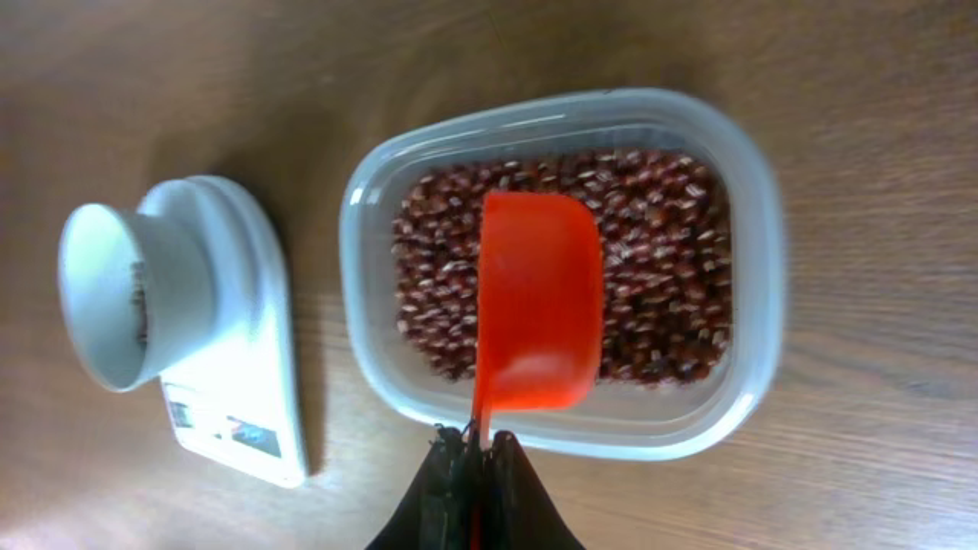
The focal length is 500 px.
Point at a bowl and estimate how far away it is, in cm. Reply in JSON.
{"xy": [161, 257], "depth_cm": 29.4}
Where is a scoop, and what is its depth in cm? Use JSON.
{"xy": [541, 283], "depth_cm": 12.2}
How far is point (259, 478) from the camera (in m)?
0.397
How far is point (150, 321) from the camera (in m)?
0.283
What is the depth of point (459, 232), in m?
0.208
